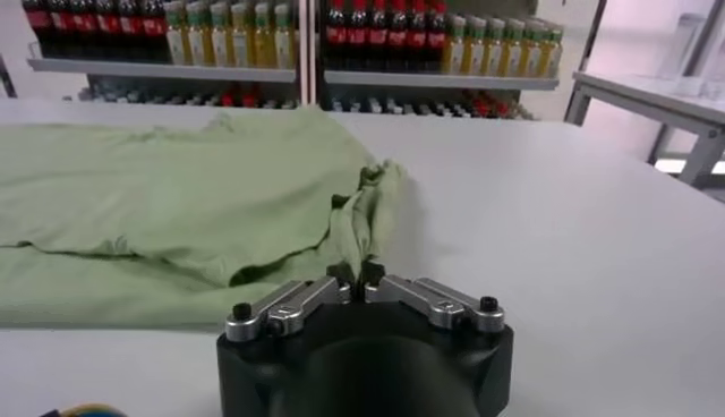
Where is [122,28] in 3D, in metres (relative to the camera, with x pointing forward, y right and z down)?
(1.248, -0.817, -0.616)

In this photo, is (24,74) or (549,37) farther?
(24,74)

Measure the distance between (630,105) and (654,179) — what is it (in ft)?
2.487

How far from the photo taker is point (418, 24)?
130.8 centimetres

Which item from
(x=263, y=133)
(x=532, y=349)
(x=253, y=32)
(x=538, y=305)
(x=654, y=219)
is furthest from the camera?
(x=253, y=32)

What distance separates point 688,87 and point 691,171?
0.370 meters

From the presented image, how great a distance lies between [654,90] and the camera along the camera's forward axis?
3.259 ft

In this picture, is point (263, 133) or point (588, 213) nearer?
point (588, 213)

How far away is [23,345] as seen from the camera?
198 mm

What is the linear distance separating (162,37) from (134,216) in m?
1.260

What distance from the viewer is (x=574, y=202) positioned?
0.384m

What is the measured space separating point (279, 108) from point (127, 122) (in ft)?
3.430

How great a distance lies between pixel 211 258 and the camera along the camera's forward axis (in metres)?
0.262

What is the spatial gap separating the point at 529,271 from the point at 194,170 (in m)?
0.328

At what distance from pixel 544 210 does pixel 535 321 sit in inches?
6.43

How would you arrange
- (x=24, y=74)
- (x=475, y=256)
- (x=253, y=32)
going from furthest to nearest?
(x=24, y=74), (x=253, y=32), (x=475, y=256)

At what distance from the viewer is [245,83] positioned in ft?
5.067

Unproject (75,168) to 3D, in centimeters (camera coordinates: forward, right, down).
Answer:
(38.0, -29.7, -4.5)

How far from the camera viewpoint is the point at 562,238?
322 millimetres

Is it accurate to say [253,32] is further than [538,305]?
Yes

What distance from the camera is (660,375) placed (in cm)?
20.5

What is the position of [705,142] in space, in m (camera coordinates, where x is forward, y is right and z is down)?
(0.823, 0.747, -0.156)

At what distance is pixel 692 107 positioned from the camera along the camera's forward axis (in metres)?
0.847
